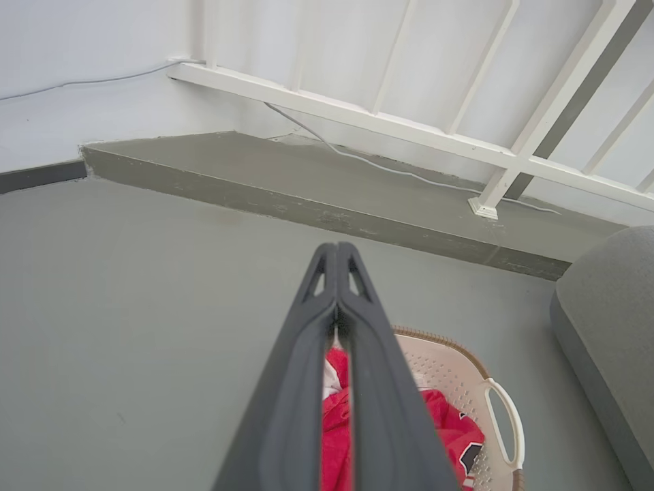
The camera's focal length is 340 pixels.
1. Quick one: depth of point (509, 254) (mm)? No need to be exact.
Approximately 856 millimeters.
2. By how much does the camera's distance to point (639, 164) exceed its distance to the basket at (447, 368) (mm)? No need to be exact.
Approximately 476 millimeters.
3. Let me know the depth of point (590, 333). Answer in mm. No need to be exact.
Approximately 599 millimeters.
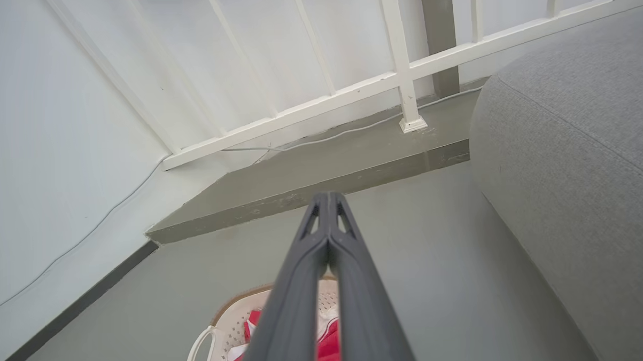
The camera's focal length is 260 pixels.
4. Quick one: depth of the basket at (227, 323) (mm)? No need to be exact.
Approximately 477 millimeters.
5. Let me know the depth of point (471, 339). Answer in mm. No need to be exact.
Approximately 417 millimeters.
